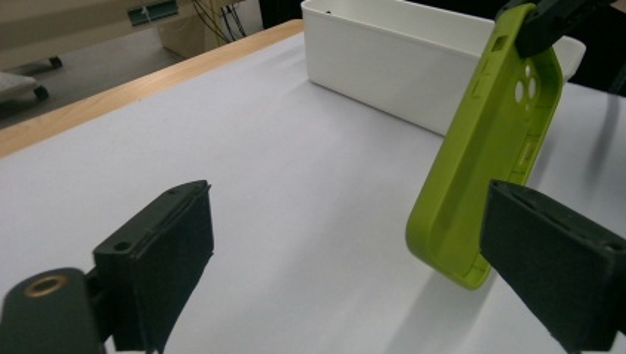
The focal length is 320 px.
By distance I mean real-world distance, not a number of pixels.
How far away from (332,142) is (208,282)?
0.182 metres

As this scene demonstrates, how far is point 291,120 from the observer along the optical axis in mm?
363

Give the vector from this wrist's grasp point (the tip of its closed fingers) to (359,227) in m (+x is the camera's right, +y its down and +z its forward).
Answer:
(0.027, 0.033, 0.144)

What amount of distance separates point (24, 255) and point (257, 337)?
18.9cm

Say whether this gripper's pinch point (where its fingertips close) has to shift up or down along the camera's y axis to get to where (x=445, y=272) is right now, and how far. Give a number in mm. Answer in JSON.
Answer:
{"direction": "down", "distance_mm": 41}

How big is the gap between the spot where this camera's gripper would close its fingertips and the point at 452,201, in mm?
76

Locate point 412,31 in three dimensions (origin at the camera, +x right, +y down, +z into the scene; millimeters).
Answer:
(119, -175, 383)

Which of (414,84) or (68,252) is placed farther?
(414,84)

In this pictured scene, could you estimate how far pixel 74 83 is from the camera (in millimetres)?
1628

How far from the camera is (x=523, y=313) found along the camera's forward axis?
0.208m

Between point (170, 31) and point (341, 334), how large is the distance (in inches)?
80.49

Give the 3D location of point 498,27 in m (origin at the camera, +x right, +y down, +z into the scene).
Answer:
(0.106, -0.086, 0.183)

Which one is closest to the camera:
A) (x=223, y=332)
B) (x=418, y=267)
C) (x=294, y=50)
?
(x=223, y=332)

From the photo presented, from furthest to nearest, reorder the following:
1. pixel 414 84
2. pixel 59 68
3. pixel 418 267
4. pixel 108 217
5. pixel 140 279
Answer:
pixel 59 68, pixel 414 84, pixel 108 217, pixel 418 267, pixel 140 279

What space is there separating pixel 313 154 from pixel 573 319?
267 millimetres

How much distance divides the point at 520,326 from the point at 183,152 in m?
0.312

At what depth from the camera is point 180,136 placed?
0.341 m

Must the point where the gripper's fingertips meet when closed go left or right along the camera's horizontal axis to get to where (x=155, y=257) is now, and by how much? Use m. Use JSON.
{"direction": "left", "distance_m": 0.042}

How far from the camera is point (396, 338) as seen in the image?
19.7 cm

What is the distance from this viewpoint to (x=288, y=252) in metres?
0.240

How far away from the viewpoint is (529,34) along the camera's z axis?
0.175 m

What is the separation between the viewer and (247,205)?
0.273m

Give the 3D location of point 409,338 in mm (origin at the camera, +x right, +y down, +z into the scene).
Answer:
(59, 100, 197)

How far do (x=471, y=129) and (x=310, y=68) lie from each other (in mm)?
285

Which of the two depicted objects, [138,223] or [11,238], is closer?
[138,223]

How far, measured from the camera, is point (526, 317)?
206 mm

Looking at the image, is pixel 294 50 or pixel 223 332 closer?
pixel 223 332
